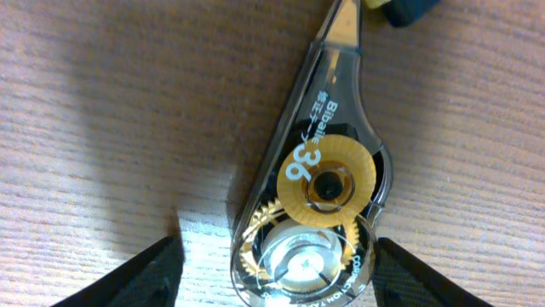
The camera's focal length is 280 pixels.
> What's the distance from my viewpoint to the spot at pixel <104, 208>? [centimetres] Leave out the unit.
8.8
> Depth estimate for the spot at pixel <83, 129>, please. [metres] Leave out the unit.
0.077
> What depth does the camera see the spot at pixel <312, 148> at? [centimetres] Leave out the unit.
7.3
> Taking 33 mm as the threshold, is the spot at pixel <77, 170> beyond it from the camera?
yes
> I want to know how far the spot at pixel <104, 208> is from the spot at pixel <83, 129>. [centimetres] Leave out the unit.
2.6
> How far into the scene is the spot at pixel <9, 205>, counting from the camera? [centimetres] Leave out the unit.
8.4
